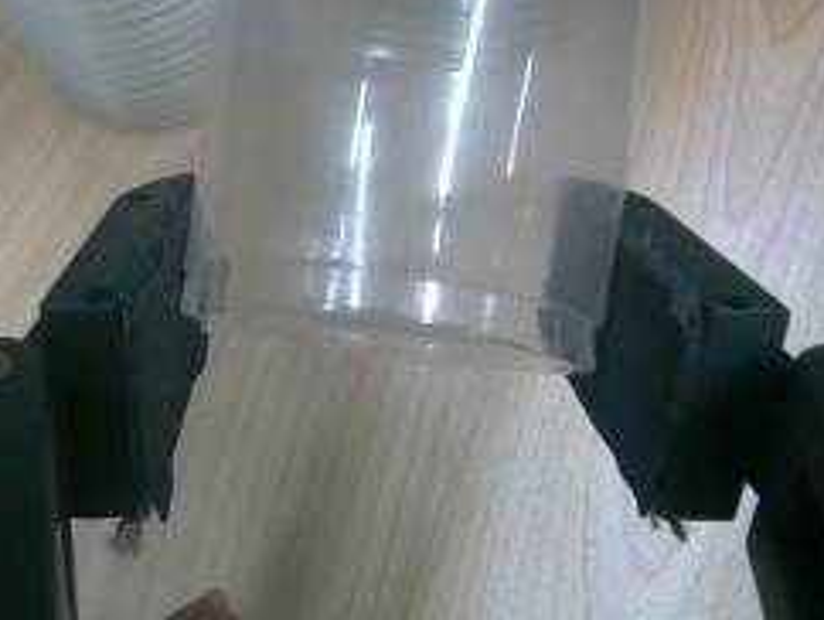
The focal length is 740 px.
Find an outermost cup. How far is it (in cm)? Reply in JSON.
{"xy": [417, 134], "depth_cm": 7.7}
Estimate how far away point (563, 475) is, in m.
0.17
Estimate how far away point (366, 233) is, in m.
0.08
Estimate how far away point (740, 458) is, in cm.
7.6
